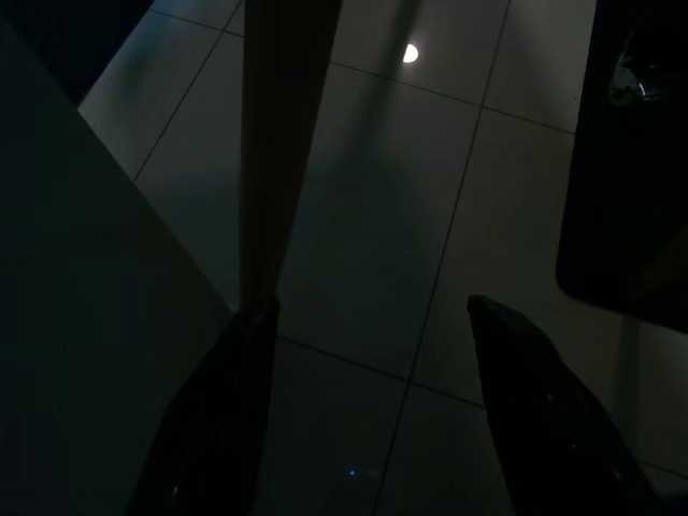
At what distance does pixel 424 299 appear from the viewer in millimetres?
712

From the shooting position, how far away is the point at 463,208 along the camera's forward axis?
2.557 ft

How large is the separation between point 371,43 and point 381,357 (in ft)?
2.07

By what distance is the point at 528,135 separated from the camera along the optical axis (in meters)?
0.84

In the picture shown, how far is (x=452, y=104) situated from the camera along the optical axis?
846mm

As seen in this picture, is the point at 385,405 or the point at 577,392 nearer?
the point at 577,392

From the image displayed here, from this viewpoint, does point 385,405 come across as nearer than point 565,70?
Yes

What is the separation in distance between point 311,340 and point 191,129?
1.478 feet

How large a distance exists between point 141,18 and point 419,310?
2.612 feet

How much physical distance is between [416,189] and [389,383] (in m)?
0.35

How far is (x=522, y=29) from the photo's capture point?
3.012 feet

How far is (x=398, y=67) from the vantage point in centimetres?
86.4

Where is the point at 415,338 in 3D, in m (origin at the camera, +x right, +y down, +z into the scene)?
(0.114, 0.127, 0.687)

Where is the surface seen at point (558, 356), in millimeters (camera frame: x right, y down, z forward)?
(40, 18, 80)

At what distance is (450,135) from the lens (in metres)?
0.82

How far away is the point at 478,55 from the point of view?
88.8 cm

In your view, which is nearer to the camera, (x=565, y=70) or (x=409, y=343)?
(x=409, y=343)

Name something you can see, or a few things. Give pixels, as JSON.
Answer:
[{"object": "table leg", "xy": [283, 141]}]
